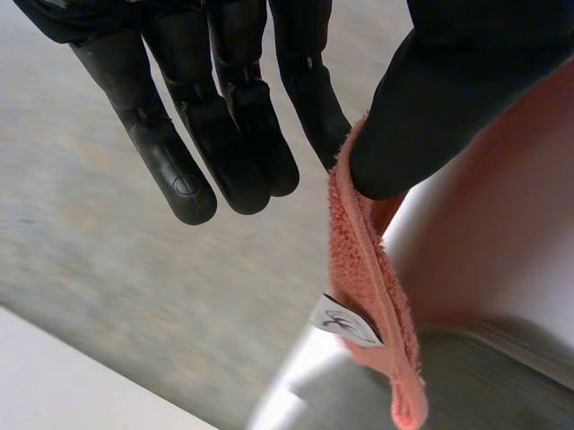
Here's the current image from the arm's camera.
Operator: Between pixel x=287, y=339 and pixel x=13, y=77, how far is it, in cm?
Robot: Approx. 58.8 centimetres
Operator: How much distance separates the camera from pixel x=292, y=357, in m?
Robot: Approx. 0.585 metres
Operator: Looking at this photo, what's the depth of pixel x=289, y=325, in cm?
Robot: Approx. 59.4 centimetres
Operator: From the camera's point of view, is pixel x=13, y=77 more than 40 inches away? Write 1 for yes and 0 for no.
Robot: 0
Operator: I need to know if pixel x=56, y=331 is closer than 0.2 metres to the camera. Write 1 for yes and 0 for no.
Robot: 0
